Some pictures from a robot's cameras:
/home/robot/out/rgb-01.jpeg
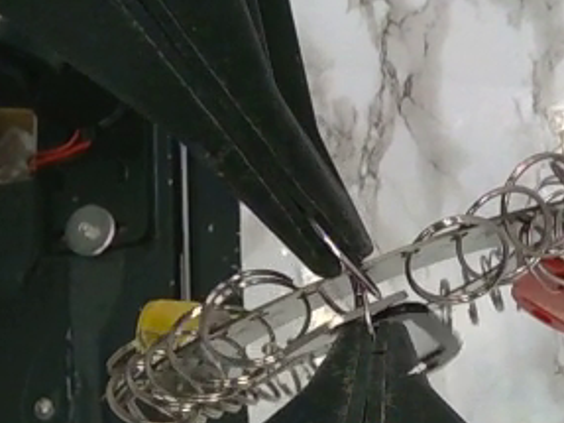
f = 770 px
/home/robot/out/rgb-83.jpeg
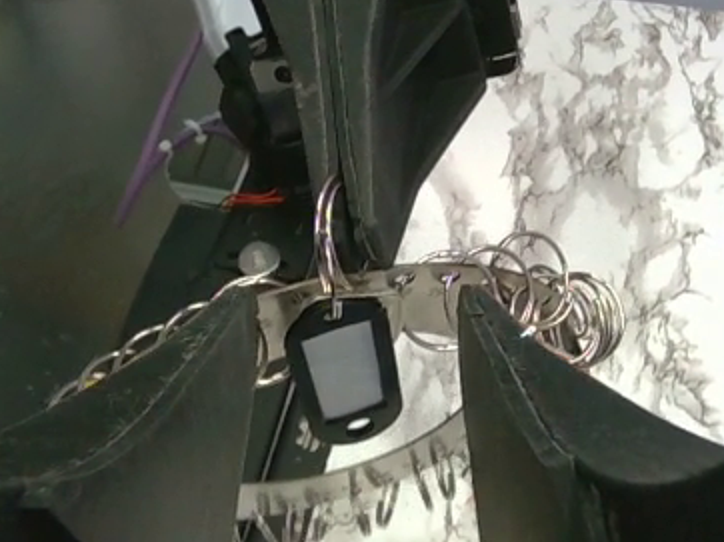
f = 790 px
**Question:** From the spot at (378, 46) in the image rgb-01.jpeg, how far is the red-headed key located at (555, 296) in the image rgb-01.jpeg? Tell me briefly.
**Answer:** Roughly 29.6 cm in a straight line.

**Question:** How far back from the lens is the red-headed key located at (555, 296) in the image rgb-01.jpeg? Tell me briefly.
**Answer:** Close to 16.9 cm.

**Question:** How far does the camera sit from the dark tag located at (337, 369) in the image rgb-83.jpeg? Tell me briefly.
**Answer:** 16.5 cm from the camera.

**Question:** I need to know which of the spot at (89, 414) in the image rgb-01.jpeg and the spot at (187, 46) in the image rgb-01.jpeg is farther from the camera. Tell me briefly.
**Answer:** It would be the spot at (89, 414) in the image rgb-01.jpeg.

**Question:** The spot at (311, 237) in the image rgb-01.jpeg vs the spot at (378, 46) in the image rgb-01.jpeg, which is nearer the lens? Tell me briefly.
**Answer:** It's the spot at (311, 237) in the image rgb-01.jpeg.

